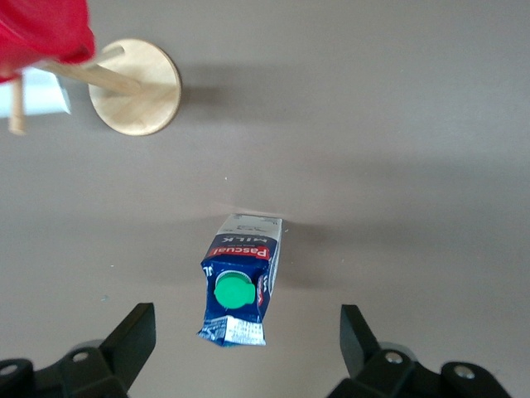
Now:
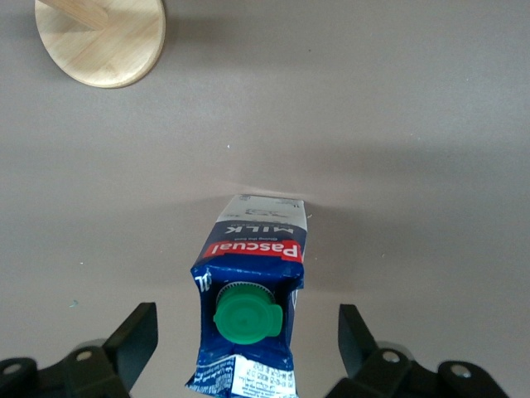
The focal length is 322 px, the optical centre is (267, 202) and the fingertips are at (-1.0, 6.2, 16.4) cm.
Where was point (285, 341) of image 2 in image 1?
[256, 306]
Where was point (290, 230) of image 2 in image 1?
[264, 240]
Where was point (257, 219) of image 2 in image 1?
[244, 232]
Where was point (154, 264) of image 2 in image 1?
[168, 266]
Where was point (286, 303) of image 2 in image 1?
[257, 283]
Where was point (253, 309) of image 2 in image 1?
[238, 287]
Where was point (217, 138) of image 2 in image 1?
[217, 172]
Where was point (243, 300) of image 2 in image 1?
[231, 281]
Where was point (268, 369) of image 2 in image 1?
[247, 323]
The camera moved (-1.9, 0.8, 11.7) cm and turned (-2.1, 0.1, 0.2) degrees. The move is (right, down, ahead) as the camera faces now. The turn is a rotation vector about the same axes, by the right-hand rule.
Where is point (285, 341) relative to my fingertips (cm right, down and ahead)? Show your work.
In image 1: (256, 306)
Lens distortion: small
Without the rotation = (256, 306) rotated by (2.1, -0.1, -0.2) degrees = (256, 293)
Parallax in y = 293 - 341 = -48 px
Pixels from centre = 293 - 202 = 91 px
Depth = (focal length × move down - pixels from centre × move ahead) / parallax = (322 × 0.8 - 91 × 11.7) / (-48) = (257.6 - 1064.7) / (-48) = -807.1 / (-48) = 16.8 cm
Right of the camera = (x - centre x) × depth / focal length = (285 - 267) × 16.8 / 322 = 0.9 cm
Down from the camera = (y - centre y) × depth / focal length = (341 - 202) × 16.8 / 322 = 7.3 cm
From the fingertips = (right, down, depth) - fingertips = (0.9, 7.3, 16.8) - (-1.0, 6.2, 16.4) = (1.9, 1.1, 0.4) cm
Between the fingers? maybe
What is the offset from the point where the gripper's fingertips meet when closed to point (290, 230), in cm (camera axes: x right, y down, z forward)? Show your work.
In image 1: (264, 240)
Lens distortion: small
Without the rotation = (264, 240) rotated by (2.1, -0.1, -0.2) degrees = (264, 228)
Parallax in x = 264 - 290 = -26 px
Pixels from centre = 264 - 267 = -3 px
Depth = (focal length × move right - pixels from centre × move ahead) / parallax = (322 × (-1.9) - (-3) × 11.7) / (-26) = (-611.8 - (-35.1)) / (-26) = -576.7 / (-26) = 22.2 cm
Right of the camera = (x - centre x) × depth / focal length = (290 - 267) × 22.2 / 322 = 1.6 cm
Down from the camera = (y - centre y) × depth / focal length = (230 - 202) × 22.2 / 322 = 1.9 cm
From the fingertips = (right, down, depth) - fingertips = (1.6, 1.9, 22.2) - (-1.0, 6.2, 16.4) = (2.6, -4.3, 5.8) cm
Between the fingers? no
